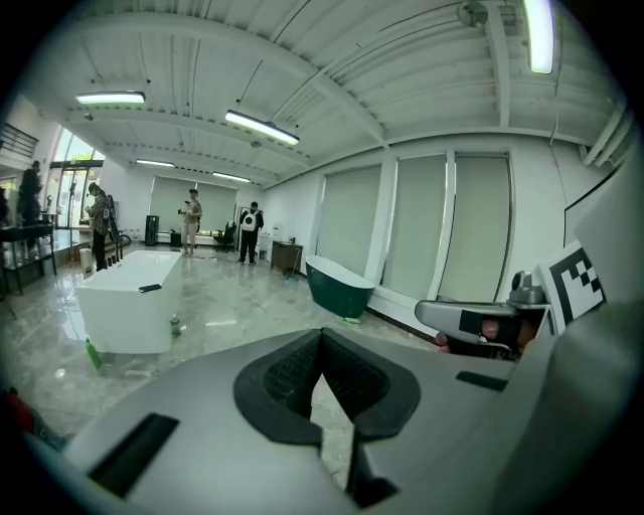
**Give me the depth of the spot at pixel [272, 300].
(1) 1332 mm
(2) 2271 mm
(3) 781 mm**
2

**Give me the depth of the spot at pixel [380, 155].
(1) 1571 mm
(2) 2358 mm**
2

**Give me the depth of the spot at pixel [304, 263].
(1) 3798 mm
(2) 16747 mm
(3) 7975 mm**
1

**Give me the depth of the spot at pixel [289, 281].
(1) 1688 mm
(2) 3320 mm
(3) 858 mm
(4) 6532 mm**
2

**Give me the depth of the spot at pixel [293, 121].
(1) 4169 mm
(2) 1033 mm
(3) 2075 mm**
3

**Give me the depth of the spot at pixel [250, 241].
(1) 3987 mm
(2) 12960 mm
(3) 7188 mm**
1

